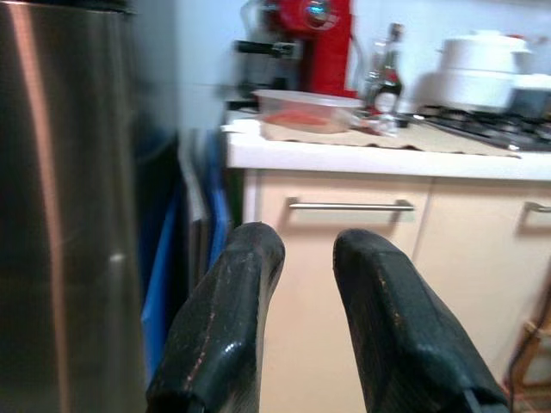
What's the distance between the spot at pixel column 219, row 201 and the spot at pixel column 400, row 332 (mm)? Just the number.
402

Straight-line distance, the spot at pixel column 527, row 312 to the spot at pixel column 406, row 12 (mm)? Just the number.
764

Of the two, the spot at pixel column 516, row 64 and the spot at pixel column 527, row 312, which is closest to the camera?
spot at pixel column 527, row 312

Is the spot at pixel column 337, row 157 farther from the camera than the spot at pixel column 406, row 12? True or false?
False

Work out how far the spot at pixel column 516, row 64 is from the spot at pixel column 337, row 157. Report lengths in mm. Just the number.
675

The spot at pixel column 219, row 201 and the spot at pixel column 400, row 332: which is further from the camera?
spot at pixel column 219, row 201

